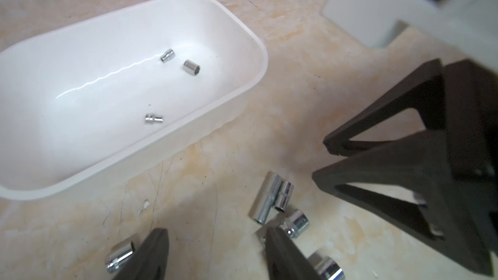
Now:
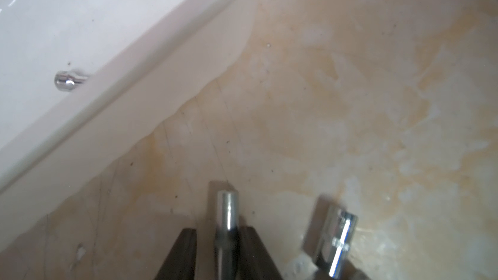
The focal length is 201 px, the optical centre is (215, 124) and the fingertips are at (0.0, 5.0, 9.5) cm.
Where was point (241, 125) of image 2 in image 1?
[240, 145]
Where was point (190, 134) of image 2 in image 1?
[214, 147]
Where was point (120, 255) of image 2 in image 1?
[171, 206]
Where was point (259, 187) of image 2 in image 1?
[248, 174]
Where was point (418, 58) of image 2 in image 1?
[318, 125]
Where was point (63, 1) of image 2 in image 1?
[147, 75]
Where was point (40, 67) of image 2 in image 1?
[130, 105]
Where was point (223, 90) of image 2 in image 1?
[231, 128]
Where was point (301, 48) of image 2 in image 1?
[268, 115]
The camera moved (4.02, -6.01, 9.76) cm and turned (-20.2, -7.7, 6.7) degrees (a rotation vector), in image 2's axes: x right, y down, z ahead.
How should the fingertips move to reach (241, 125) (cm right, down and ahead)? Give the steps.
Same point in image 1: (240, 145)
Lens distortion: small
With the camera's turn undone = (240, 145) rotated by (20.2, 7.7, -6.7) degrees = (268, 68)
Disparity in y = 68 - 125 = -57 px
Pixels from centre = 68 - 124 = -56 px
Depth = (focal length × move down - pixels from centre × move ahead) / disparity = (201 × (-6.01) - (-56) × 9.76) / (-57) = (-1208.01 - (-546.56)) / (-57) = -661.45 / (-57) = 11.6 cm
Right of the camera = (x - centre x) × depth / focal length = (241 - 215) × 11.6 / 201 = 1.5 cm
Down from the camera = (y - centre y) × depth / focal length = (125 - 124) × 11.6 / 201 = 0.1 cm
From the fingertips = (right, down, depth) - fingertips = (1.5, 0.1, 11.6) - (0.0, 5.0, 9.5) = (1.5, -4.9, 2.1) cm
Would the fingertips close on that exact spot? no
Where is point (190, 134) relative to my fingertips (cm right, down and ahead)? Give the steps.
Same point in image 1: (214, 147)
Lens distortion: small
With the camera's turn undone = (214, 147) rotated by (20.2, 7.7, -6.7) degrees = (240, 73)
Disparity in y = 73 - 134 = -61 px
Pixels from centre = 73 - 124 = -51 px
Depth = (focal length × move down - pixels from centre × move ahead) / disparity = (201 × (-6.01) - (-51) × 9.76) / (-61) = (-1208.01 - (-497.76)) / (-61) = -710.25 / (-61) = 11.6 cm
Right of the camera = (x - centre x) × depth / focal length = (190 - 215) × 11.6 / 201 = -1.4 cm
Down from the camera = (y - centre y) × depth / focal length = (134 - 124) × 11.6 / 201 = 0.6 cm
From the fingertips = (right, down, depth) - fingertips = (-1.4, 0.6, 11.6) - (0.0, 5.0, 9.5) = (-1.4, -4.4, 2.1) cm
Would the fingertips close on that exact spot? no
